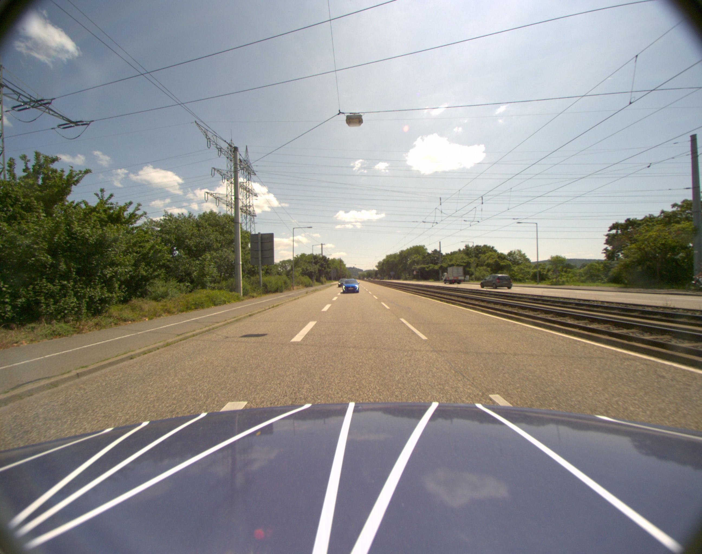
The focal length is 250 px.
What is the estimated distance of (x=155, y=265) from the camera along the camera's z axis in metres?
15.2

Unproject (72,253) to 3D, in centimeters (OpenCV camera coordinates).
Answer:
(-831, -77, 732)

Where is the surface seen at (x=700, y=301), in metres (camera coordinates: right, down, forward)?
(18.12, 1.12, 12.82)

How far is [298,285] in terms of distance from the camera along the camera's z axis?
39417mm

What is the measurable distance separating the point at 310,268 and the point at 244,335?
142 ft

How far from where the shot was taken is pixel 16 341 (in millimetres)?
5751

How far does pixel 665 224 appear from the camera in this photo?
72.1 ft

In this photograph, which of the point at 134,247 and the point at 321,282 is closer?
the point at 134,247

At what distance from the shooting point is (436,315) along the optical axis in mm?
9964

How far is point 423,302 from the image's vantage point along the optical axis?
1479 centimetres

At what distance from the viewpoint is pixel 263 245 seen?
23.5 m

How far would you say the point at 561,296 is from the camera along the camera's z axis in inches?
656

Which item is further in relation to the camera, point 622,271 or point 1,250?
point 622,271

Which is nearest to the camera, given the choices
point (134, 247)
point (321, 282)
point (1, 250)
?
point (1, 250)

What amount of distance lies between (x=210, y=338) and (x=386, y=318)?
20.0 ft

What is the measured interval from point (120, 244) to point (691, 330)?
55.8ft

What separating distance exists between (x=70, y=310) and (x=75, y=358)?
2788 mm

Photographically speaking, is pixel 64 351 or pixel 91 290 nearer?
pixel 64 351

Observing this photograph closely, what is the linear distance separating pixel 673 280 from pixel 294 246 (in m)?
37.5

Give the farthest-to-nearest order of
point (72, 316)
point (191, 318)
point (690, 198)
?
point (690, 198)
point (191, 318)
point (72, 316)

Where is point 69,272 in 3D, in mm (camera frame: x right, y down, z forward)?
(-8231, -212, 7167)

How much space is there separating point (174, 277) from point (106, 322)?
50.6 ft

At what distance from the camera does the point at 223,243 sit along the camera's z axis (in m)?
27.5
